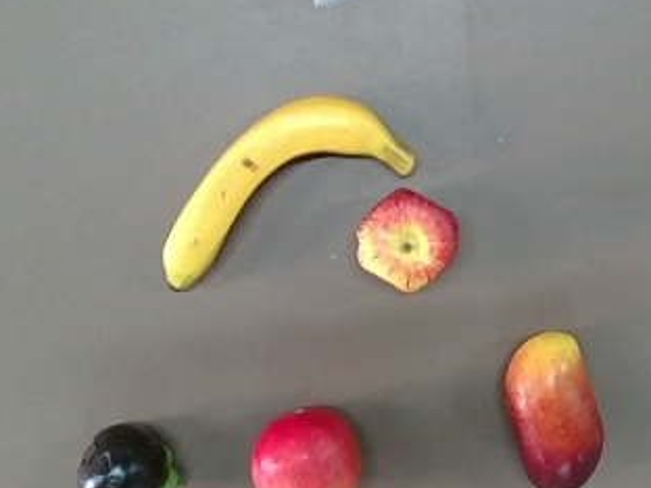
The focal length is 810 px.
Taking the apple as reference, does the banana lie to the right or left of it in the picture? left
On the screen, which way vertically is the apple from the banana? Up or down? down
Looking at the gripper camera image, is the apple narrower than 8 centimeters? yes
